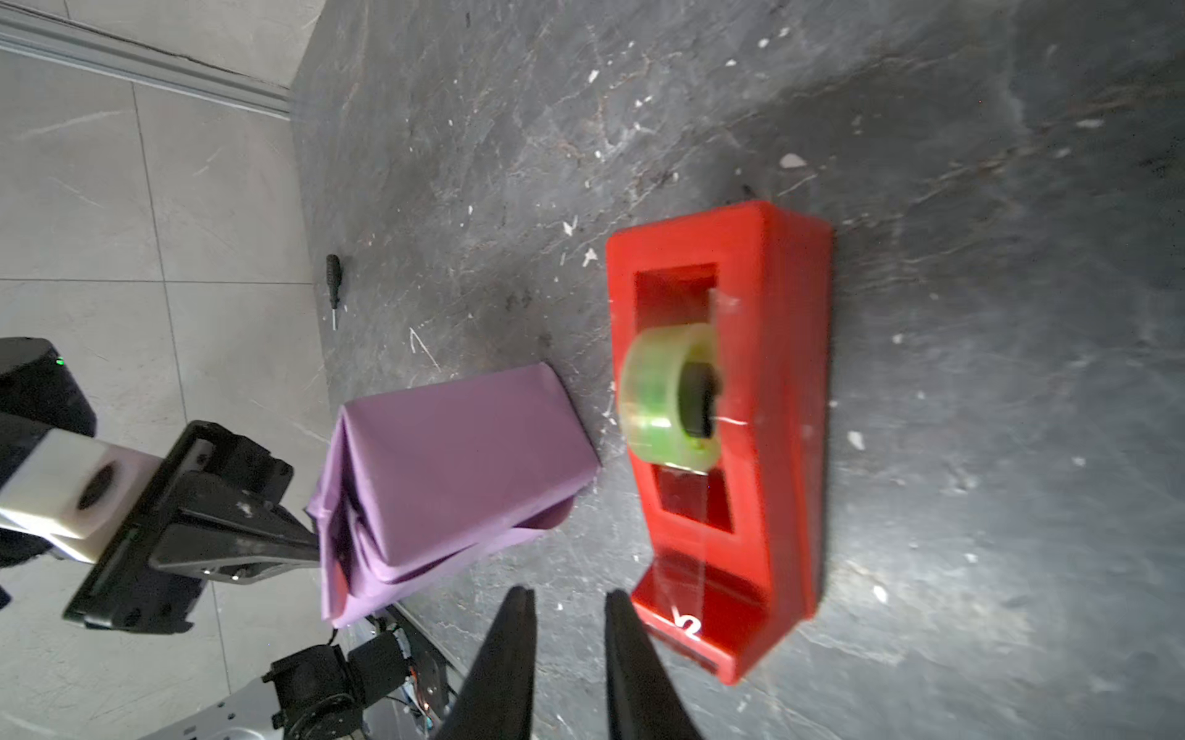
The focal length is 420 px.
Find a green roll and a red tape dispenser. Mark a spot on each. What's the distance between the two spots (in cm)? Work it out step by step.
Green roll: at (668, 371), depth ~ 12.8 cm
Red tape dispenser: at (718, 279), depth ~ 12.4 cm
Gap across the image ~ 2.9 cm
Depth gap = 12.8 - 12.4 = 0.4 cm
Total distance = sqrt(gap across the image**2 + depth gap**2) = sqrt(2.9**2 + 0.4**2) = 2.9 cm
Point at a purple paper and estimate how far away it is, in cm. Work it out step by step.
Location: (458, 466)
Edge pixels: (317, 527), (572, 410)
Size in the image = sqrt((572 - 317)**2 + (527 - 410)**2) = 281 px
Physical size ~ 14.3 cm
Distance from the camera = focal length * physical size / size in the image = 420 * 14.3 / 281 = 21.4 cm
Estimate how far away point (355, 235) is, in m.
0.513
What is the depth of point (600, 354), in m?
0.249
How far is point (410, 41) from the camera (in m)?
0.364
